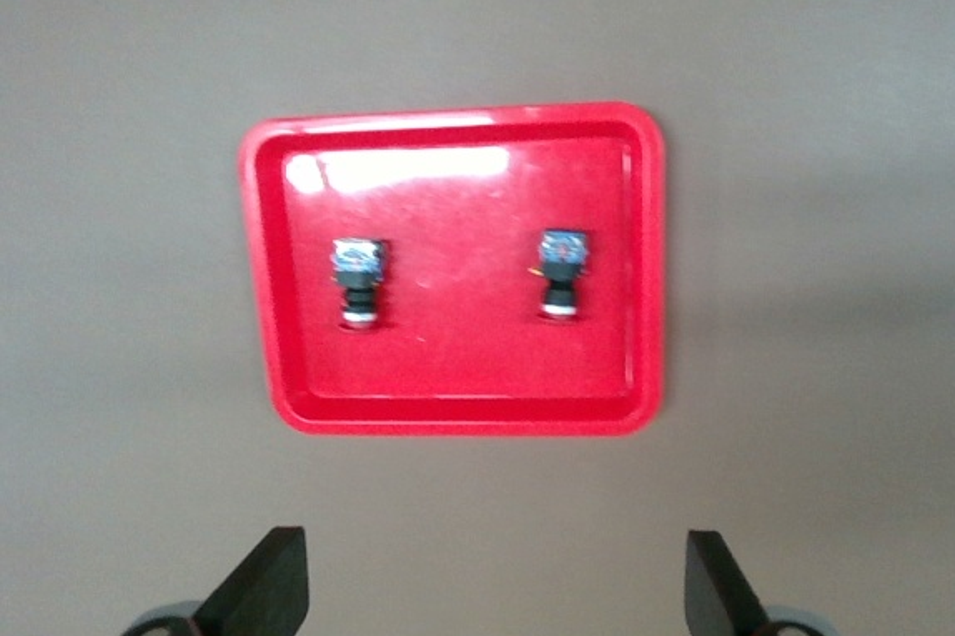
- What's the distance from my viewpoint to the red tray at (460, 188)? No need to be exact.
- Approx. 53 centimetres.
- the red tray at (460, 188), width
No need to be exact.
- Approx. 33 centimetres.
